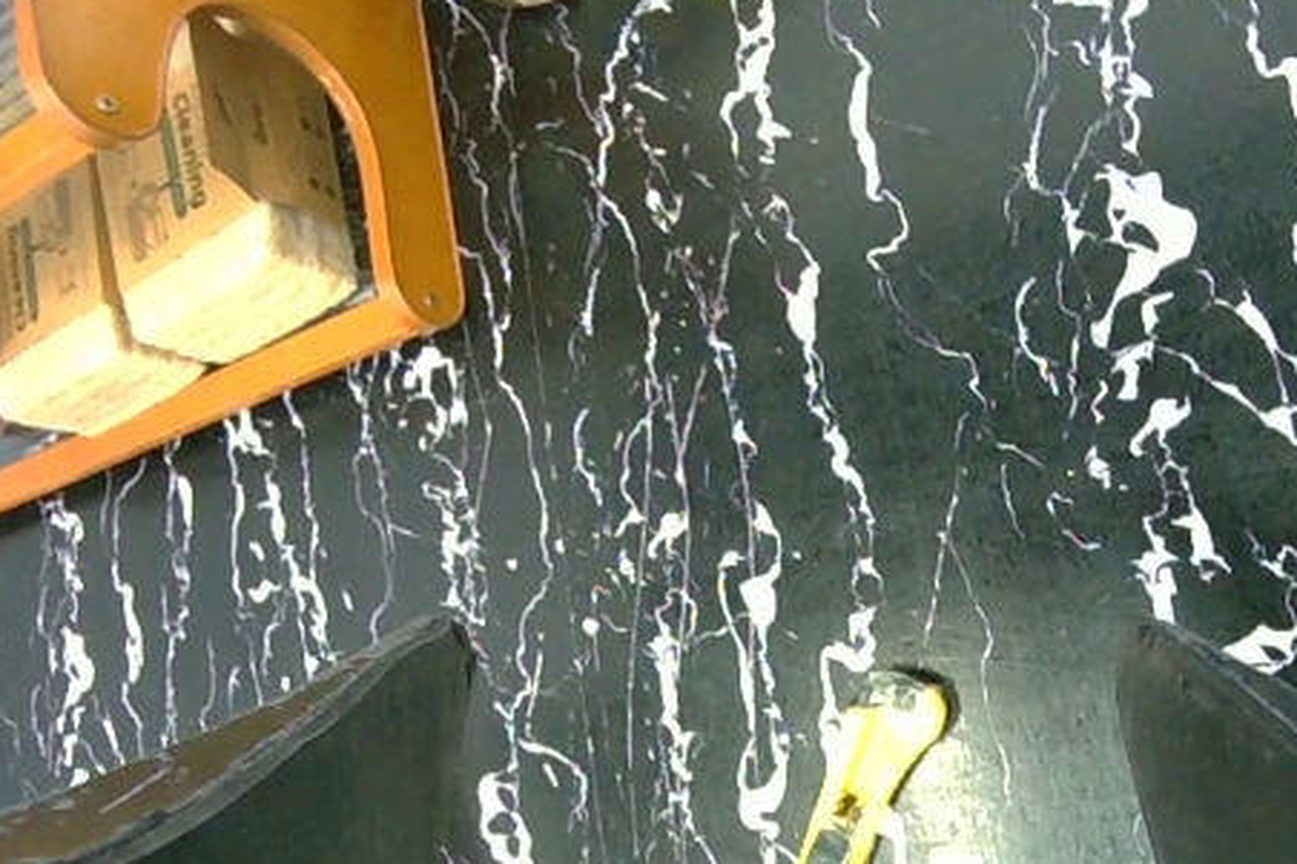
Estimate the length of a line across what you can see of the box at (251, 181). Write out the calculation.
Real size ~ 10.7 cm
Endpoints: (107, 210), (338, 165)
Apparent size = sqrt((338 - 107)**2 + (210 - 165)**2) = 235 px
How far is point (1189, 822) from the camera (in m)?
0.123
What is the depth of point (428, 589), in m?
0.499
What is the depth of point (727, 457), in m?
0.430
